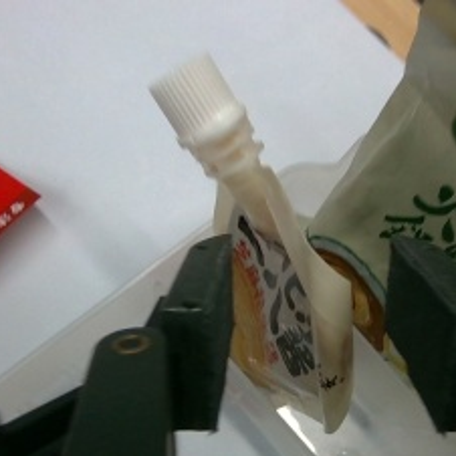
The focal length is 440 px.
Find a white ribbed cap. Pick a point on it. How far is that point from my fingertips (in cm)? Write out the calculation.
Where the fingertips would meet: at (308, 275), depth ≈ 11.2 cm
White ribbed cap: at (200, 105), depth ≈ 9.8 cm
Forward = object depth − fingertip depth = 9.8 − 11.2 = -1.4 cm
Right of the fingertips ≈ -2.5 cm
Down from the fingertips ≈ -3.9 cm
Distance = √(forward² + right² + down²) = √((-1.4)² + (-2.5)² + (-3.9)²) = 4.8 cm
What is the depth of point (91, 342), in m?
0.228
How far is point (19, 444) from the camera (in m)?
0.062
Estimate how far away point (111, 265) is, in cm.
24.4
